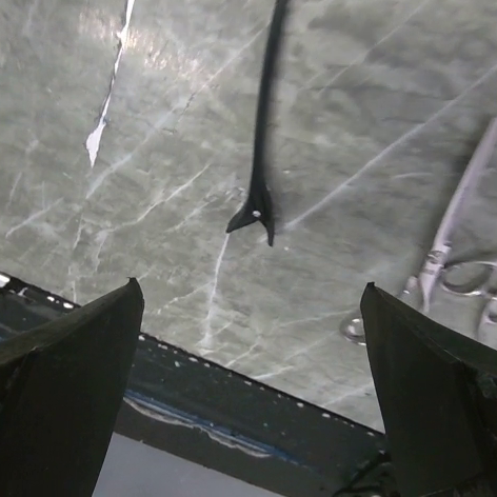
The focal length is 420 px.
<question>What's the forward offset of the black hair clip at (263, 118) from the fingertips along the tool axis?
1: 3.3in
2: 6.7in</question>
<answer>1</answer>
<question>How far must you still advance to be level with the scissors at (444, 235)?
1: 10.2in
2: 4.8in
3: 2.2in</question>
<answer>3</answer>
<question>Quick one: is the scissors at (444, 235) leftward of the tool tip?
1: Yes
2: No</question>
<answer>2</answer>
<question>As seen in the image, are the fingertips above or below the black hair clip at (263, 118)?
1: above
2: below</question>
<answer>2</answer>
